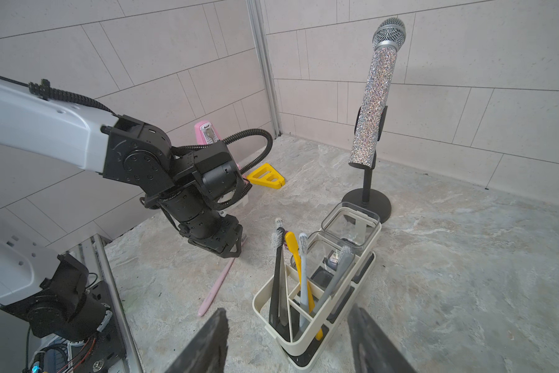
Q: To point the jaws dead-on at the glittery microphone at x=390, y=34, how much should they move horizontally and vertically in the end effector's frame (cm)? No need to be exact. Tell me briefly.
A: Move the gripper 16 centimetres right and 16 centimetres up.
Q: What about the yellow brush, within 8.2 centimetres of the jaw tips? Answer yes or no.
A: no
Q: find the forward offset of the glittery microphone from the fingertips along the approach axis
(Unit: cm) No need to be exact. Tell me briefly.
A: Roughly 35 centimetres.
